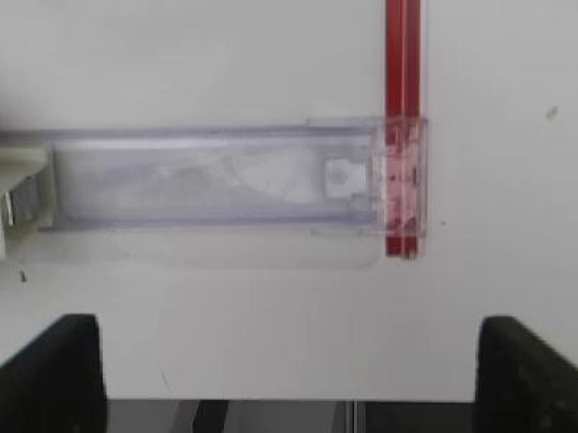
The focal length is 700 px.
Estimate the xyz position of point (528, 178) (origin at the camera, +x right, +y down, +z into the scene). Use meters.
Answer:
(0.074, -0.012, 0.219)

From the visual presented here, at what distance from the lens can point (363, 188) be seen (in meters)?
0.223

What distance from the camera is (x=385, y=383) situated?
251 millimetres

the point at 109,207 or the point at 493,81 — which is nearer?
the point at 493,81

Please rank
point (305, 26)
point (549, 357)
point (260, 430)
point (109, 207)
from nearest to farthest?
point (549, 357), point (305, 26), point (109, 207), point (260, 430)

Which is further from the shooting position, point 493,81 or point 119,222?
point 119,222

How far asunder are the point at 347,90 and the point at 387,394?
110 mm

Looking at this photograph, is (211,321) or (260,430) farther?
(260,430)

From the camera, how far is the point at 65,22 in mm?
211

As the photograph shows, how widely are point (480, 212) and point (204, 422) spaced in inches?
15.87

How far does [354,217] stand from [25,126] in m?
0.109

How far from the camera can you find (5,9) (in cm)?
21.1

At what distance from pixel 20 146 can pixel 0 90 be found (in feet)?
0.061

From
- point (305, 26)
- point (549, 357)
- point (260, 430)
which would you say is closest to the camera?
point (549, 357)

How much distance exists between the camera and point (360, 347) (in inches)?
9.69

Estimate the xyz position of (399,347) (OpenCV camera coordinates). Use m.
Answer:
(0.038, 0.045, 0.245)

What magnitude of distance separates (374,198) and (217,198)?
0.167 feet

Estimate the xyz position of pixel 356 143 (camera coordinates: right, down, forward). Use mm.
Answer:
(21, -23, 218)

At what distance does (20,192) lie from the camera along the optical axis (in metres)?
0.201

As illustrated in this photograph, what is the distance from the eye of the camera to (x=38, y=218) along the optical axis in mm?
215

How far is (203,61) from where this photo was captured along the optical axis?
0.213m

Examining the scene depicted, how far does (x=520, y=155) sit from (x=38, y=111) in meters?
0.151

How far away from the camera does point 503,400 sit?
0.353ft
